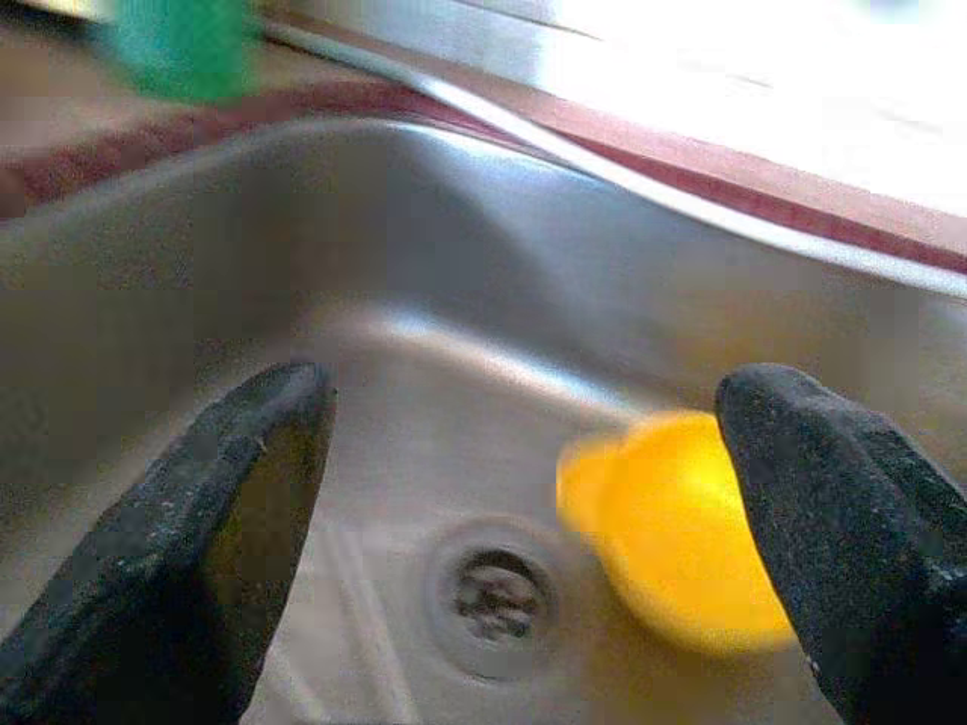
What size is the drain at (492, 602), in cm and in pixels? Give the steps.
Physical span ≈ 7.3 cm
Opposite edges: (492, 521), (492, 678)
Apparent span = 678 − 521 = 157 px
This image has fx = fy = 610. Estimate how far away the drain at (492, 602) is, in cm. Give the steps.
Distance from the camera = focal length × physical span / apparent span = 610 × 7.3 / 157 = 28.4 cm
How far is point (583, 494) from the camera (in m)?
0.27
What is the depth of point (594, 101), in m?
0.37
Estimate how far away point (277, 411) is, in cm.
7.8
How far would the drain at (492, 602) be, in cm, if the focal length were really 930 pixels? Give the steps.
Distance from the camera = focal length × physical span / apparent span = 930 × 7.3 / 157 = 43.2 cm
